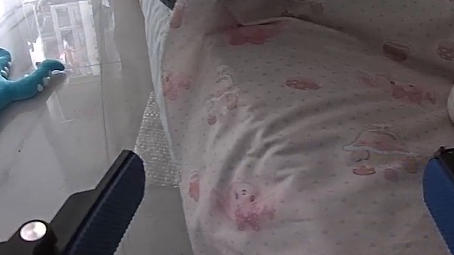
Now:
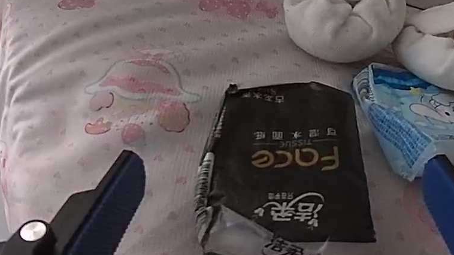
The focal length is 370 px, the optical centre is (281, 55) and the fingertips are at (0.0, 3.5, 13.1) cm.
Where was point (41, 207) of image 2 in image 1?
[333, 221]
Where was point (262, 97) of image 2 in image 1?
out of view
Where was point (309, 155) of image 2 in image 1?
out of view
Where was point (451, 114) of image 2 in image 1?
out of view
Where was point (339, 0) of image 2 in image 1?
out of view
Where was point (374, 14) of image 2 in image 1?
out of view
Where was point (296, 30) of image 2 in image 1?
out of view
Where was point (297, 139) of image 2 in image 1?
out of view
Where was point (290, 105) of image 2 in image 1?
out of view
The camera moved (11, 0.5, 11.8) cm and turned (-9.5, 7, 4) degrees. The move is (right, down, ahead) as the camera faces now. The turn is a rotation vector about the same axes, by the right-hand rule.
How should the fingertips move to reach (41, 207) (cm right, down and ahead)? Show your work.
Match in image 1: (333, 221)
Lens distortion: too large to triangulate
Depth by eye ≈ 11.8 cm
Right of the camera ≈ -9.8 cm
Down from the camera ≈ 6.2 cm
From the fingertips = (right, down, depth) - fingertips = (-9.8, 6.2, 11.8) - (0.0, 3.5, 13.1) = (-9.8, 2.7, -1.3) cm
Is that point where the fingertips would close? no
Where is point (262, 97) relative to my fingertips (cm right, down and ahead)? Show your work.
Match in image 1: out of view, so can't triangulate
Depth by eye ≈ 14.8 cm
Right of the camera = (x - centre x) * depth / focal length = (262 - 281) * 14.8 / 370 = -0.8 cm
Down from the camera = (y - centre y) * depth / focal length = (97 - 55) * 14.8 / 370 = 1.7 cm
From the fingertips = (right, down, depth) - fingertips = (-0.8, 1.7, 14.8) - (0.0, 3.5, 13.1) = (-0.8, -1.8, 1.7) cm
Is that point where the fingertips would close? no
